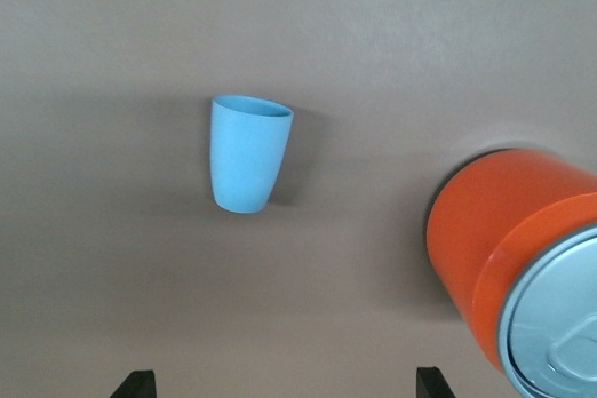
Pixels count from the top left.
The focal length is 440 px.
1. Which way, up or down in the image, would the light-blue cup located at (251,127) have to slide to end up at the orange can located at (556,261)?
down
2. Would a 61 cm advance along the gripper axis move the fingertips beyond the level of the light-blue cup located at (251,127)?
Yes.
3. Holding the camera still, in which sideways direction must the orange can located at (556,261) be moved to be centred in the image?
left
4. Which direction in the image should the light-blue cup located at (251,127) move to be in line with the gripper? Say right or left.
right
